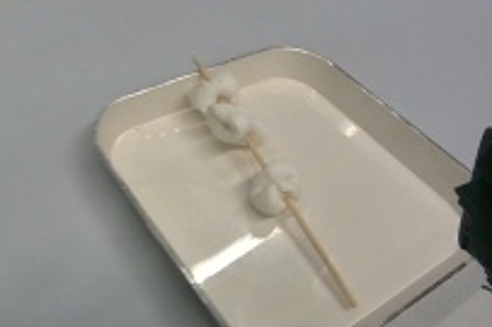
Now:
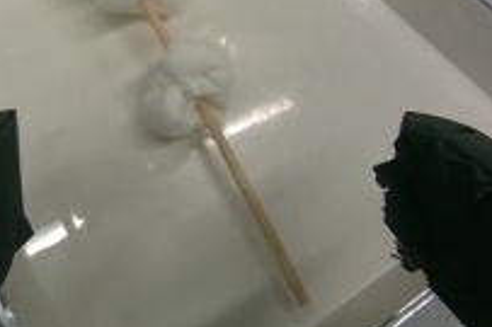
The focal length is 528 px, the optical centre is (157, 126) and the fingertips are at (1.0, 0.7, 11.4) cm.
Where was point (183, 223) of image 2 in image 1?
[278, 263]
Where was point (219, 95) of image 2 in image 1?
[295, 192]
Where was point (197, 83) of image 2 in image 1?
[284, 184]
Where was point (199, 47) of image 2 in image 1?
[283, 164]
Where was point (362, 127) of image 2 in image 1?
[374, 215]
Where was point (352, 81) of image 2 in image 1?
[365, 189]
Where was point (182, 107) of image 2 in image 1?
[278, 197]
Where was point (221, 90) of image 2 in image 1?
[296, 189]
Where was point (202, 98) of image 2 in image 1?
[286, 193]
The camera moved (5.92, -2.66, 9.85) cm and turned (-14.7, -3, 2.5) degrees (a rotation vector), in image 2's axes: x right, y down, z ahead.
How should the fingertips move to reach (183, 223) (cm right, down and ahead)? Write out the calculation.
In image 1: (278, 263)
Lens distortion: small
Corrected for the turn = (278, 263) rotated by (14.7, 3, -2.5) degrees = (306, 120)
Disparity in x = 306 - 183 = 123 px
Pixels from centre = 306 - 157 = 149 px
Depth = (focal length * move right - pixels from centre * move ahead) / disparity = (528 * 5.92 - 149 * 9.85) / 123 = (3125.76 - 1467.65) / 123 = 1658.11 / 123 = 13.5 cm
Right of the camera = (x - centre x) * depth / focal length = (183 - 157) * 13.5 / 528 = 0.7 cm
Down from the camera = (y - centre y) * depth / focal length = (223 - 126) * 13.5 / 528 = 2.5 cm
From the fingertips = (right, down, depth) - fingertips = (0.7, 2.5, 13.5) - (1.0, 0.7, 11.4) = (-0.3, 1.8, 2.1) cm
Between the fingers? no
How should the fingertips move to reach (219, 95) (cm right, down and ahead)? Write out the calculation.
In image 1: (295, 192)
Lens distortion: small
Corrected for the turn = (295, 192) rotated by (14.7, 3, -2.5) degrees = (325, 49)
Disparity in x = 325 - 219 = 106 px
Pixels from centre = 325 - 157 = 168 px
Depth = (focal length * move right - pixels from centre * move ahead) / disparity = (528 * 5.92 - 168 * 9.85) / 106 = (3125.76 - 1654.8) / 106 = 1470.96 / 106 = 13.9 cm
Right of the camera = (x - centre x) * depth / focal length = (219 - 157) * 13.9 / 528 = 1.6 cm
Down from the camera = (y - centre y) * depth / focal length = (95 - 126) * 13.9 / 528 = -0.8 cm
From the fingertips = (right, down, depth) - fingertips = (1.6, -0.8, 13.9) - (1.0, 0.7, 11.4) = (0.6, -1.5, 2.5) cm
Between the fingers? no
